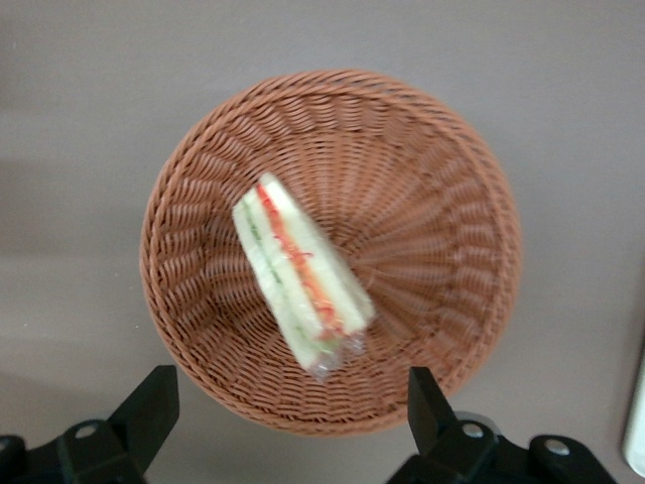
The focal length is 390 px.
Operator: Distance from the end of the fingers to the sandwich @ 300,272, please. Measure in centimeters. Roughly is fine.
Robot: It measures 10 centimeters.
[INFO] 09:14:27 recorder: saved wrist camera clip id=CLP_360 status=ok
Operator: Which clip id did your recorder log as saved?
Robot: The saved clip id is CLP_360.
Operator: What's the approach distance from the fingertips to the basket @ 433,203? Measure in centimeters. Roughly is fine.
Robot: 18 centimeters along the approach axis.
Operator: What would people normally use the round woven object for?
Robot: It is normally used for holding or carrying things such as food.
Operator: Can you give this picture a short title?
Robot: Wrapped Sandwich in a Wicker Basket
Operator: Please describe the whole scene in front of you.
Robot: A round, reddish-brown woven basket sits on a plain grey surface, with a wrapped sandwich lying inside it. My two black gripper fingers show at the bottom of the view, and part of a pale object is visible at the right edge.
